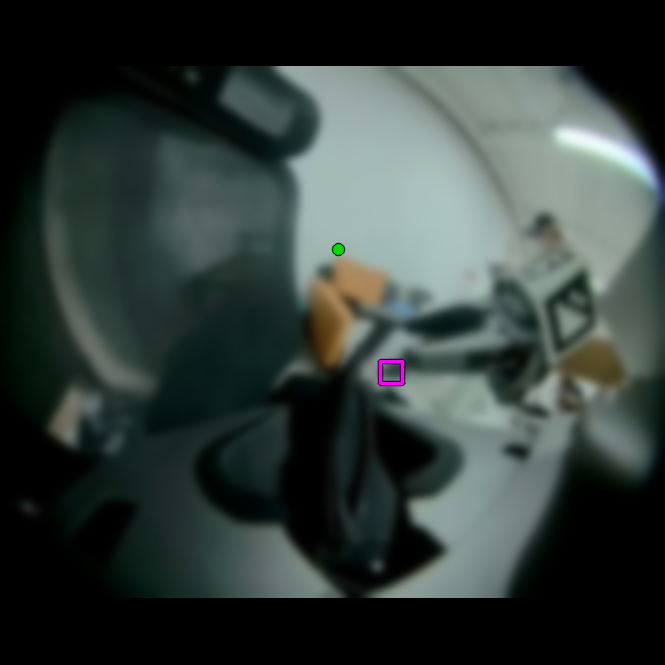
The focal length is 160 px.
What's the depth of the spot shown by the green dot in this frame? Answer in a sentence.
The spot shown by the green dot is at a depth of 1.28 meters.
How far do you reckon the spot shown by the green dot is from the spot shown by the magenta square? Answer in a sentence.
The real-world distance between the spot shown by the green dot and the spot shown by the magenta square is approximately 1.15 meters.
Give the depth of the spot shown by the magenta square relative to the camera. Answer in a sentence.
The distance from the camera to the spot shown by the magenta square is 1.27 meters.
